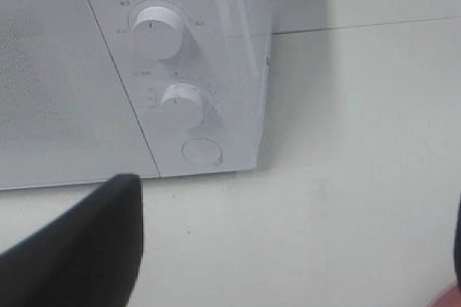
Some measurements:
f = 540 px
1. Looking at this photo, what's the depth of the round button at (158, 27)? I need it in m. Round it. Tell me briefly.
The z-distance from the camera to the round button at (158, 27) is 0.39 meters.
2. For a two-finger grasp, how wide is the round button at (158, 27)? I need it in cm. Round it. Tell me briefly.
To fit around the round button at (158, 27), the fingers should spread 3 centimeters.
